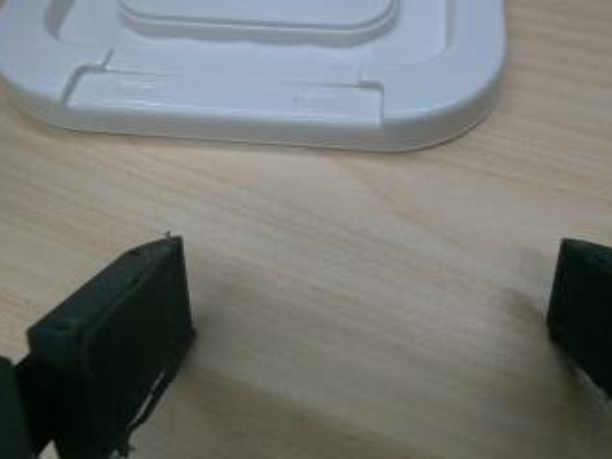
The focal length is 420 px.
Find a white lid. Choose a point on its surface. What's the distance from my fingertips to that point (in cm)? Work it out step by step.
Where the fingertips would meet: pixel (363, 253), depth ≈ 11.2 cm
White lid: pixel (362, 75), depth ≈ 12.2 cm
Ahead = object depth - fingertip depth = 12.2 - 11.2 = 1.0 cm
Right of the fingertips ≈ 0.1 cm
Down from the fingertips ≈ -5.2 cm
Total distance = √(ahead² + right² + down²) = √(1.0² + 0.1² + (-5.2)²) = 5.3 cm
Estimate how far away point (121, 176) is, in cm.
12.1
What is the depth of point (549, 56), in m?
0.144
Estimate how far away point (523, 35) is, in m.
0.149
